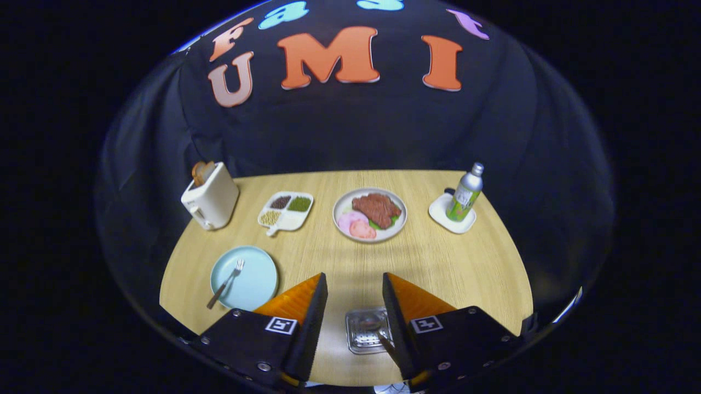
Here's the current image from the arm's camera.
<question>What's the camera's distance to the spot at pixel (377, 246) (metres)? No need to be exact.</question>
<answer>0.43 m</answer>
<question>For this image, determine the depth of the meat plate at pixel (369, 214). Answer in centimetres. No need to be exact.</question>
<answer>48 cm</answer>
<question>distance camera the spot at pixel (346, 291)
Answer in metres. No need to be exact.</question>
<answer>0.34 m</answer>
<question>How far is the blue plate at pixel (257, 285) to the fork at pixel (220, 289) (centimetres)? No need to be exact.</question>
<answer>11 cm</answer>
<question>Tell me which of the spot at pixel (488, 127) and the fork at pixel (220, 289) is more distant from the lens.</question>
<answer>the spot at pixel (488, 127)</answer>
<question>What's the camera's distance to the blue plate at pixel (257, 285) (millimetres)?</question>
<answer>344 mm</answer>
